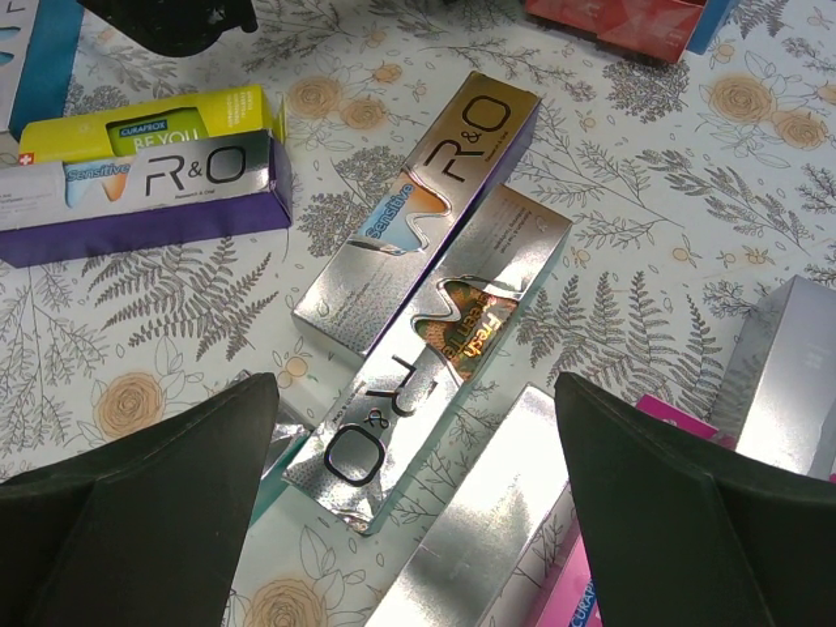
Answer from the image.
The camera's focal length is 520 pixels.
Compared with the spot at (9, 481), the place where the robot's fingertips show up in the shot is higher.
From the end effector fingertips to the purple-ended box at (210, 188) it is 21 centimeters.
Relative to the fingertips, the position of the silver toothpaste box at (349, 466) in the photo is lower.
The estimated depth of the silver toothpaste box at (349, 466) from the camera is 23 centimeters.
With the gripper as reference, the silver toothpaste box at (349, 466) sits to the left.
